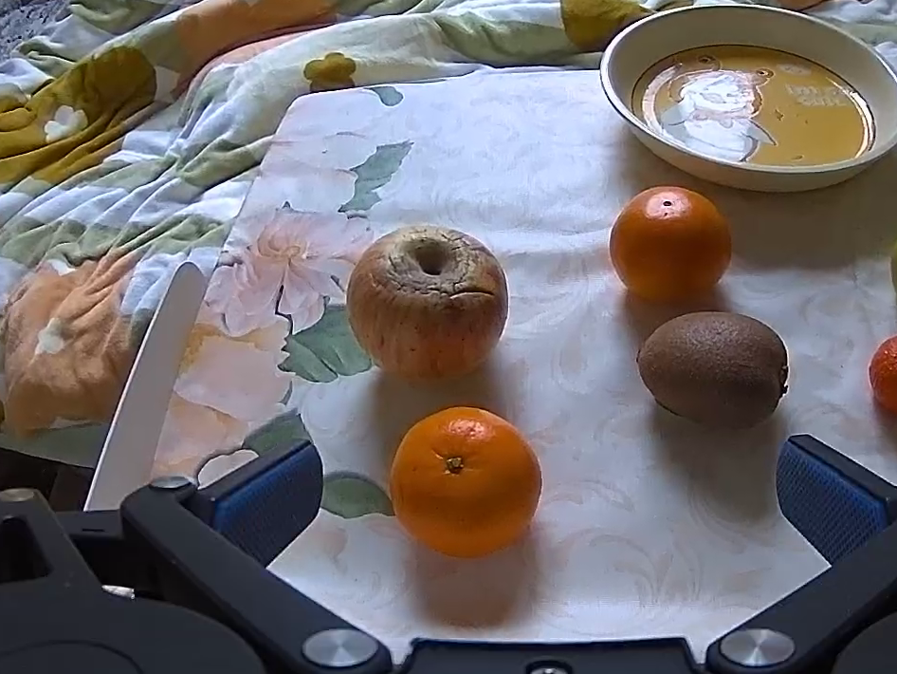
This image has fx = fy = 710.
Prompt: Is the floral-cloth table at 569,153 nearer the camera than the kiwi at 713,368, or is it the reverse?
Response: the kiwi

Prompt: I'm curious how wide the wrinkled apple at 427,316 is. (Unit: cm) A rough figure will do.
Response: roughly 7 cm

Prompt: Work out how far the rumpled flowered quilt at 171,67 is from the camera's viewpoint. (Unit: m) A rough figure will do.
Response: roughly 0.87 m

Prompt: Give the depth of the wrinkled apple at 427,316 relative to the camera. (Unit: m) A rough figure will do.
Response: roughly 0.28 m

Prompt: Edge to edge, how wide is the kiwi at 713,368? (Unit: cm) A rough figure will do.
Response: roughly 6 cm

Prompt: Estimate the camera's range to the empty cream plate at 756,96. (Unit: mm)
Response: roughly 443 mm

